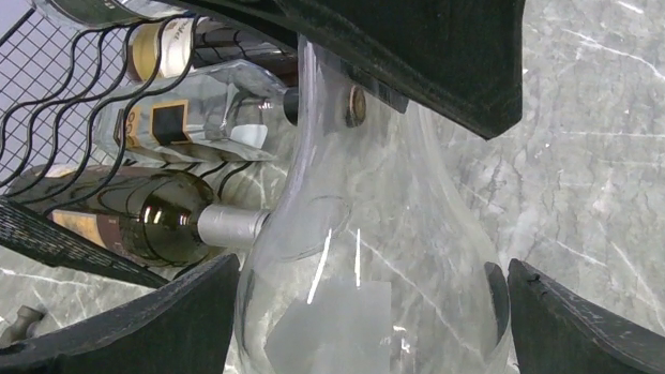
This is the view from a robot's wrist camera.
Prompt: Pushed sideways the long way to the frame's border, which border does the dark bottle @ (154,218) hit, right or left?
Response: right

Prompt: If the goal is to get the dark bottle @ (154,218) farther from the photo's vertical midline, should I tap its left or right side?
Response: right

